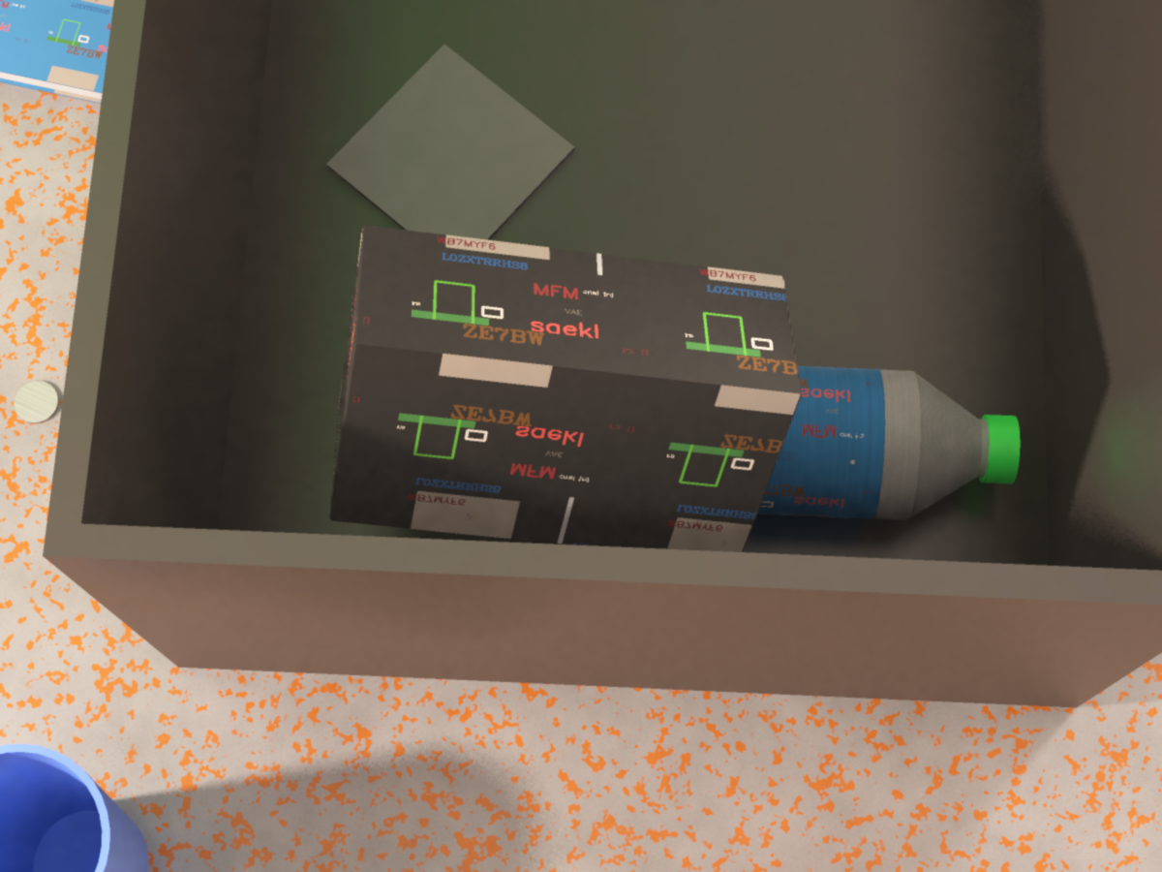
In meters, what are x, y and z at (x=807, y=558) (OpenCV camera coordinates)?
(0.076, 0.041, 0.655)

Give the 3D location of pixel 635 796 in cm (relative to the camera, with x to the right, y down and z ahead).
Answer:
(2.4, 15.8, 85.0)

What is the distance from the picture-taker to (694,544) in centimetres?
77.2

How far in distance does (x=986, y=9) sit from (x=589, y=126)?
205 millimetres

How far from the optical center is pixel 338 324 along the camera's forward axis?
911 mm

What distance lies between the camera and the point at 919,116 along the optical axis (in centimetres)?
93.9

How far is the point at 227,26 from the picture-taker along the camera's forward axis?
33.83 inches

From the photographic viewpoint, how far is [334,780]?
0.854 m

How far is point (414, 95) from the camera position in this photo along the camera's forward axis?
94.1cm

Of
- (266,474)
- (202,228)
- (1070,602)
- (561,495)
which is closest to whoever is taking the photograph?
(1070,602)

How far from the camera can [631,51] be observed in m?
0.950

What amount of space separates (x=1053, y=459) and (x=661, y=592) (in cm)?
28.1

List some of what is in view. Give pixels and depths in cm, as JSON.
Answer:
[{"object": "tile", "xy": [450, 152], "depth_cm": 93.2}, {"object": "coin", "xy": [36, 402], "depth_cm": 90.3}]

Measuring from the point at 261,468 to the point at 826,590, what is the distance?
0.334 m

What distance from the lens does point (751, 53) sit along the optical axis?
94.9 centimetres

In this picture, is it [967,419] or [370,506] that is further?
[967,419]

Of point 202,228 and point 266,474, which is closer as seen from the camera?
point 202,228

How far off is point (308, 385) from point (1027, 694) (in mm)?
353
